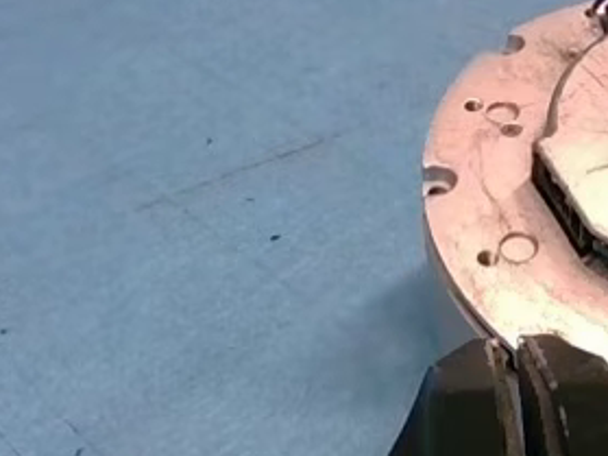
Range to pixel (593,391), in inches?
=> 3.2 inches
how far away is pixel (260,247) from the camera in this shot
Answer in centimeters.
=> 17.6 centimeters
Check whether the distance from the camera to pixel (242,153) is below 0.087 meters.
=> no
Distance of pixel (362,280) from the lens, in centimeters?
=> 16.7 centimeters
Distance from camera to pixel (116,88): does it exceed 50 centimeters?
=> no
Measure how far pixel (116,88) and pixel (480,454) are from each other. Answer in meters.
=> 0.175 meters
